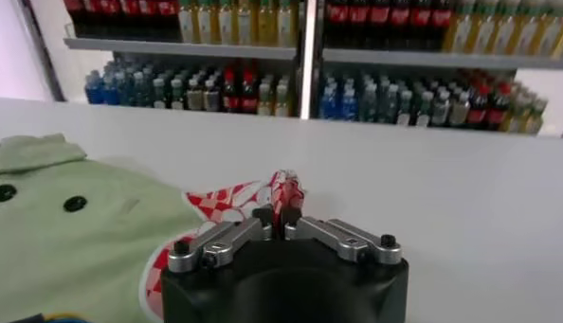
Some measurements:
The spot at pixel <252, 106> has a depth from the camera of 123 cm.
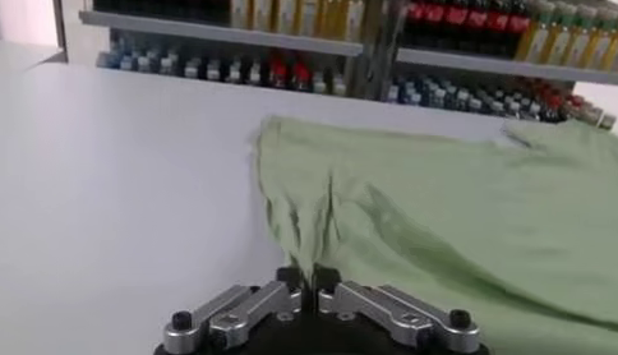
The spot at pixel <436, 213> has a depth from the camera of 33 cm.
